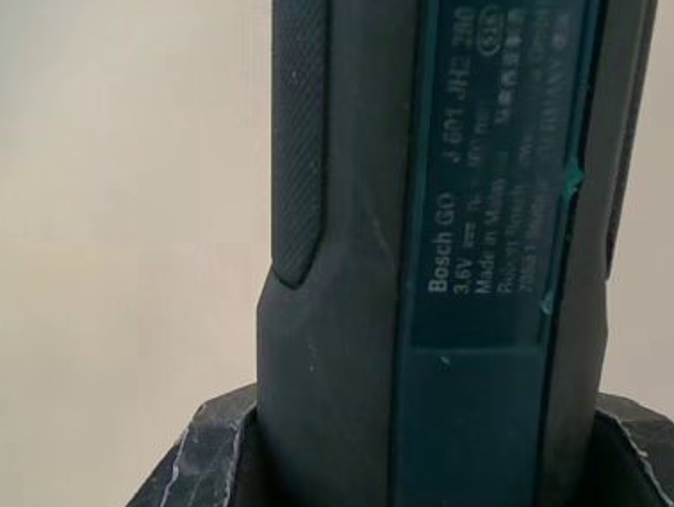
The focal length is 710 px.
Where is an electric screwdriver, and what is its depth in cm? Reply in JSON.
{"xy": [462, 41], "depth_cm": 5.5}
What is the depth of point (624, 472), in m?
0.070
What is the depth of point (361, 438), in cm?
6.5
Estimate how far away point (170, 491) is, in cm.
6.6
